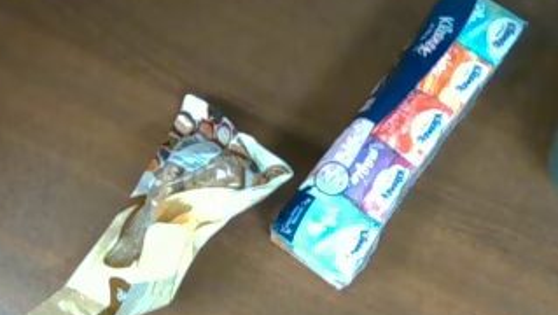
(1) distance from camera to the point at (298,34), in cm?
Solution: 53.1 centimetres or so.
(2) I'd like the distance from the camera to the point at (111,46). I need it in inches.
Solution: It's roughly 20.5 inches from the lens.
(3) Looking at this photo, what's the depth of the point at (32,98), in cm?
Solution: It's about 50.4 centimetres away.
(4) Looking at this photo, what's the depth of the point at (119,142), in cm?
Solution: 49.4 centimetres or so.
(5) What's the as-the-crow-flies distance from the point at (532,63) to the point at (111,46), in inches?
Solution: About 15.2 inches, straight-line.
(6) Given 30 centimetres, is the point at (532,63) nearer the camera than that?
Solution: no
